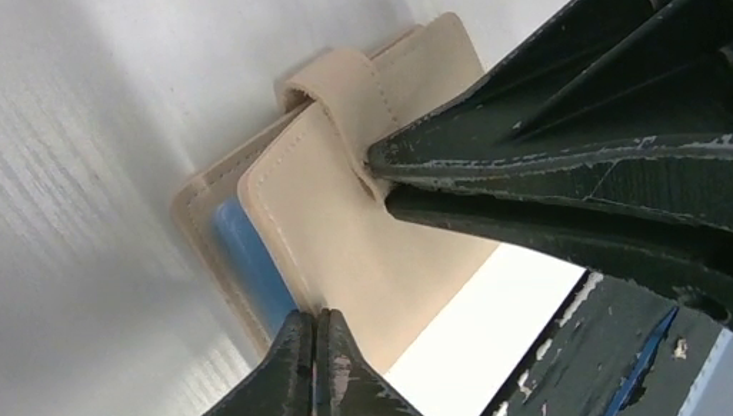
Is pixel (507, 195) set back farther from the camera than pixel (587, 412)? no
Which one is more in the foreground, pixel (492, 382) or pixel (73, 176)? pixel (73, 176)
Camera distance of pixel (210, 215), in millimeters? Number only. 150
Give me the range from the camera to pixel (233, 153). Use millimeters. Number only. 154
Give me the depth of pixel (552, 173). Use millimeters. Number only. 123
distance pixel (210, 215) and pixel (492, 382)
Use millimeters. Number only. 133
